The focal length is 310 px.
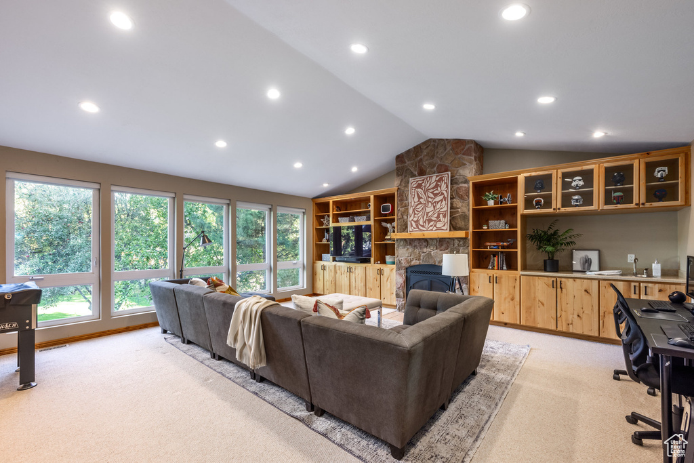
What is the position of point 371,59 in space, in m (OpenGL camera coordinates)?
(0.22, 1.54, -2.79)

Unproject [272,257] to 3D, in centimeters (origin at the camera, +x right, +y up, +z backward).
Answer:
(-158, -55, -661)

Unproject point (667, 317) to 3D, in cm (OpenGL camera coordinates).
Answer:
(233, -63, -226)

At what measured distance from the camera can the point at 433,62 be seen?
103 inches

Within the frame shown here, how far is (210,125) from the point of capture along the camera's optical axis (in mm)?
3834

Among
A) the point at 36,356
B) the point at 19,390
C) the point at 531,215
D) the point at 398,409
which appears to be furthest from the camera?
the point at 531,215

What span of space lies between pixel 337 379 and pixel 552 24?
8.63ft

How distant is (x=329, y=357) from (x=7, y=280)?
4242mm

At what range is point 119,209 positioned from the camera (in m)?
4.61

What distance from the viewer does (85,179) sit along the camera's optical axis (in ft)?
13.9

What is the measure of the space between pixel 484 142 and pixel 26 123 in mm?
5875

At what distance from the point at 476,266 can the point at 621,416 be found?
2.97m

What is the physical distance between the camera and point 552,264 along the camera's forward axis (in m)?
4.51

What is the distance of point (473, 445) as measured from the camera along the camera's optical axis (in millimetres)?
2014

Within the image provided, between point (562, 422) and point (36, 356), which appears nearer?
point (562, 422)

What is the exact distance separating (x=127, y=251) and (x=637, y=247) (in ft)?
23.7

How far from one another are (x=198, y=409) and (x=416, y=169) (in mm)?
4816

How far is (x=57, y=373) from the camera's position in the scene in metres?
3.12

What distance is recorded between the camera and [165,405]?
252 cm

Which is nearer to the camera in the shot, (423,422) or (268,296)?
(423,422)

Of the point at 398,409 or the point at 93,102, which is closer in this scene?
the point at 398,409

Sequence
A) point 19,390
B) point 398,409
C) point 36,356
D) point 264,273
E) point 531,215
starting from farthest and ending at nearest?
point 264,273, point 531,215, point 36,356, point 19,390, point 398,409

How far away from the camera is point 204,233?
5273 millimetres
